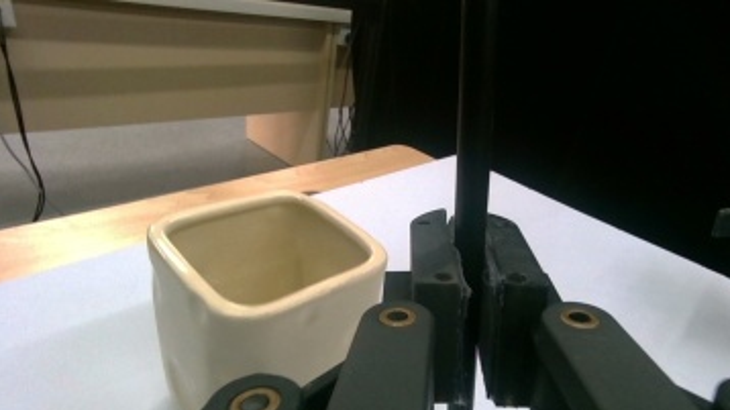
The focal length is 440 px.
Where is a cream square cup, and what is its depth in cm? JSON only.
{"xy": [270, 270], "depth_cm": 23.9}
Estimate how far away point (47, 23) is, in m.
1.127
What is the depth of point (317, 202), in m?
0.228
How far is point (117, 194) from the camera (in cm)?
161.8
